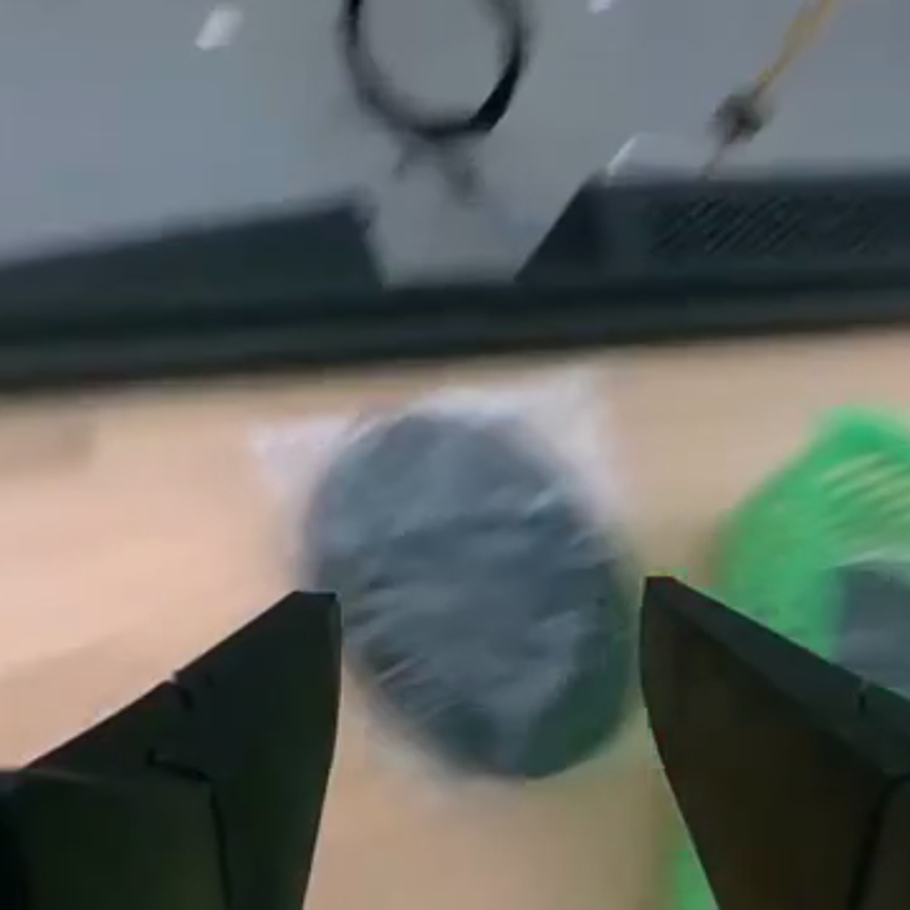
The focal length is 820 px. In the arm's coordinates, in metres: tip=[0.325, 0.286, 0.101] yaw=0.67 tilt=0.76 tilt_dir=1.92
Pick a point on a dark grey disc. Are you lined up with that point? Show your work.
Dark grey disc: pixel (458, 544)
Spot straight below the gripper: (331, 684)
Gap right in the picture: about 0.033 m
Gap up in the picture: about 0.037 m
Picture right, in the arm's axes = (cos(yaw), sin(yaw)) = (cos(0.67), sin(0.67)) = (0.784, 0.621)
Picture up, in the arm's axes = (-sin(yaw), cos(yaw)) = (-0.621, 0.784)
Move = gap right * picture right + gap up * picture up = 0.033 * (0.784, 0.621) + 0.037 * (-0.621, 0.784) = (0.003, 0.050) m
Target = tip + move = (0.325, 0.286) + (0.003, 0.050) = (0.328, 0.336) m
Length of the move = sqrt(0.003^2 + 0.050^2) = 0.050 m
Lined up (within 0.02 m)? 0.050 >= 0.02, so no
